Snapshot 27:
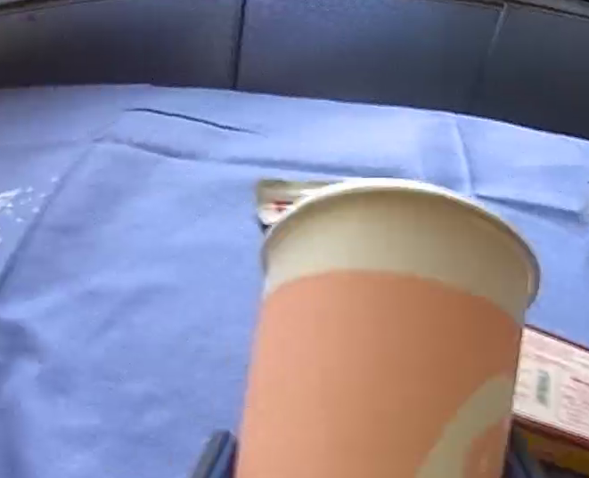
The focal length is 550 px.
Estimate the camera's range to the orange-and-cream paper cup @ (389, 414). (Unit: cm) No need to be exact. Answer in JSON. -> {"value_cm": 8}
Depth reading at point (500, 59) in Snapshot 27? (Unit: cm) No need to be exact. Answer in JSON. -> {"value_cm": 77}
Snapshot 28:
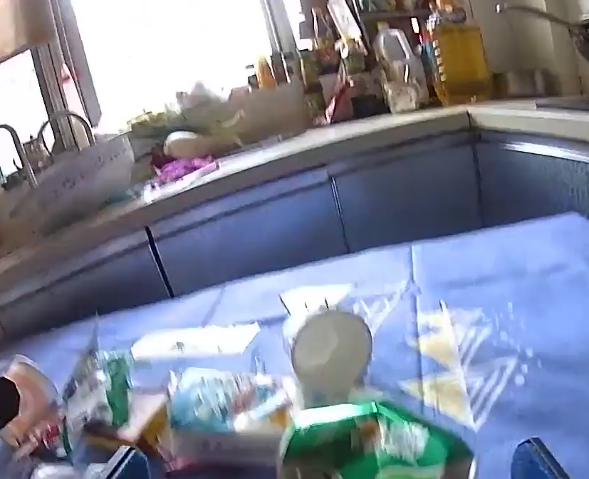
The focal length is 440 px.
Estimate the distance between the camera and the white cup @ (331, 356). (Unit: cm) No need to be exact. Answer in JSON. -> {"value_cm": 34}
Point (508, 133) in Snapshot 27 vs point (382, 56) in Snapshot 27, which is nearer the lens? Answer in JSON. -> {"value": "point (508, 133) in Snapshot 27"}
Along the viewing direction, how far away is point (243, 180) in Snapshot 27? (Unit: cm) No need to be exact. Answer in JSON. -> {"value_cm": 34}
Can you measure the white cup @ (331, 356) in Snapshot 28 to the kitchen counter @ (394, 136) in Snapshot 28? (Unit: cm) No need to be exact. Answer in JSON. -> {"value_cm": 69}
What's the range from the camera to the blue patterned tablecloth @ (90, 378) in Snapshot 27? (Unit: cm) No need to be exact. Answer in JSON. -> {"value_cm": 22}
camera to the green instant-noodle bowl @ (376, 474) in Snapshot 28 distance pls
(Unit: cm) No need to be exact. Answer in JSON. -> {"value_cm": 19}
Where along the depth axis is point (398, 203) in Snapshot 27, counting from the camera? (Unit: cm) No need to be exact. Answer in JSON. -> {"value_cm": 10}
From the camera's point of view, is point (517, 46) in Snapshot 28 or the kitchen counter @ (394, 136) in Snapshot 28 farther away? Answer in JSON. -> {"value": "point (517, 46) in Snapshot 28"}
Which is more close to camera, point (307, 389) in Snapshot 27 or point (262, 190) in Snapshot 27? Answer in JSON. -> {"value": "point (307, 389) in Snapshot 27"}
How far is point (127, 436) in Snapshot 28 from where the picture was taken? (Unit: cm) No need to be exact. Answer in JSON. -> {"value_cm": 30}
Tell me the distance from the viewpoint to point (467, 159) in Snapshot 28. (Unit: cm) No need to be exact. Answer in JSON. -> {"value_cm": 100}
